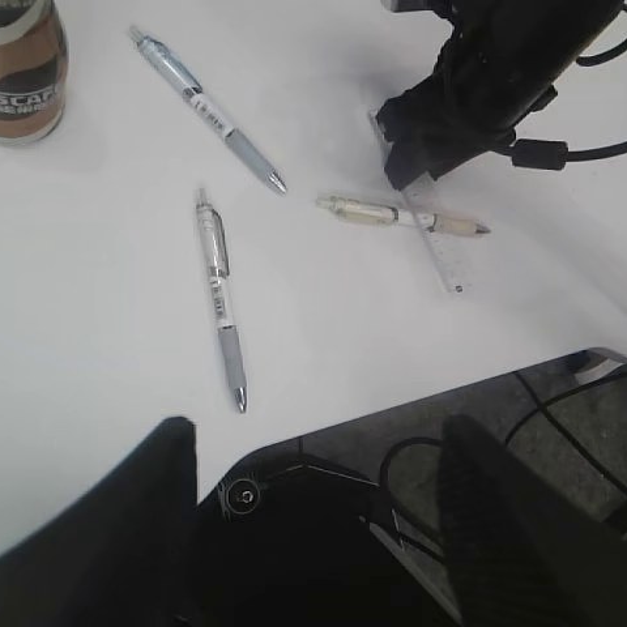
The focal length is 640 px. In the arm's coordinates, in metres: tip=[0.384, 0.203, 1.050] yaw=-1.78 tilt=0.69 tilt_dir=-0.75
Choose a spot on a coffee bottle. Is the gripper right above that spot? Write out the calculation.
Coffee bottle: at (9, 55)
Going straight down, the gripper lands at: (122, 440)
Gap right in the image: about -0.075 m
Gap up in the image: about 0.178 m
Image right, in the arm's axes = (cos(yaw), sin(yaw)) = (cos(-1.78), sin(-1.78)) = (-0.208, -0.978)
Image up, in the arm's axes = (-sin(yaw), cos(yaw)) = (0.978, -0.208)
Move = gap right * image right + gap up * image up = -0.075 * (-0.208, -0.978) + 0.178 * (0.978, -0.208) = (0.190, 0.036) m
Target = tip + move = (0.384, 0.203) + (0.190, 0.036) = (0.574, 0.239) m
Length of the move = sqrt(0.190^2 + 0.036^2) = 0.193 m
Lined up (within 0.02 m)? 0.193 >= 0.02, so no
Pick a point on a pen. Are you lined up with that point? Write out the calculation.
Pen: at (154, 51)
Going straight down, the gripper lands at: (122, 440)
Gap right in the image: about 0.005 m
Gap up in the image: about 0.255 m
Image right, in the arm's axes = (cos(yaw), sin(yaw)) = (cos(-1.78), sin(-1.78)) = (-0.208, -0.978)
Image up, in the arm's axes = (-sin(yaw), cos(yaw)) = (0.978, -0.208)
Move = gap right * image right + gap up * image up = 0.005 * (-0.208, -0.978) + 0.255 * (0.978, -0.208) = (0.248, -0.058) m
Target = tip + move = (0.384, 0.203) + (0.248, -0.058) = (0.632, 0.145) m
Length of the move = sqrt(0.248^2 + (-0.058)^2) = 0.255 m
Lined up (within 0.02 m)? 0.255 >= 0.02, so no
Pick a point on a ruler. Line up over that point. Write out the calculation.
Ruler: at (444, 248)
Going straight down, the gripper lands at: (122, 440)
Gap right in the image: about 0.234 m
Gap up in the image: about 0.145 m
Image right, in the arm's axes = (cos(yaw), sin(yaw)) = (cos(-1.78), sin(-1.78)) = (-0.208, -0.978)
Image up, in the arm's axes = (-sin(yaw), cos(yaw)) = (0.978, -0.208)
Move = gap right * image right + gap up * image up = 0.234 * (-0.208, -0.978) + 0.145 * (0.978, -0.208) = (0.093, -0.259) m
Target = tip + move = (0.384, 0.203) + (0.093, -0.259) = (0.477, -0.056) m
Length of the move = sqrt(0.093^2 + (-0.259)^2) = 0.275 m
Lined up already (within 0.02 m)? 0.275 >= 0.02, so no
